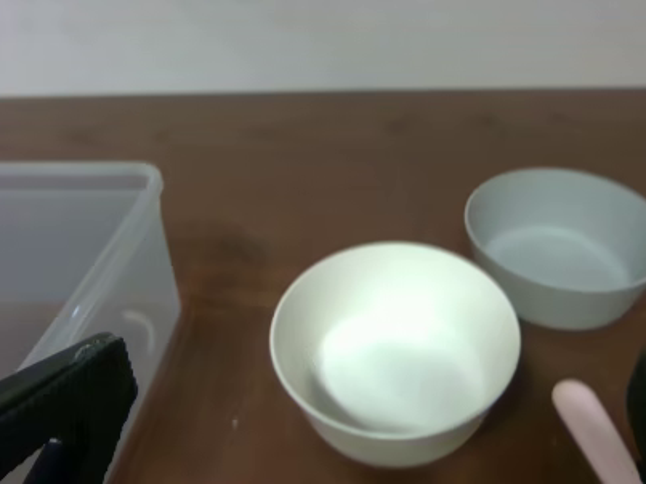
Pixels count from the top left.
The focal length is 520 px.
how far from the white bowl seen at column 396, row 326 are the gripper tips right now
I need it in inches. A rough figure will do.
=> I'd put it at 9 inches.
how much do we shift the wrist sideways to center the fingers on the container seen at column 18, row 257
I need it in inches. A rough figure will do.
=> I'd say 8 inches to the left.
Camera distance of the container seen at column 18, row 257, in inches? A rough figure will do.
=> The container seen at column 18, row 257 sits about 12 inches away.
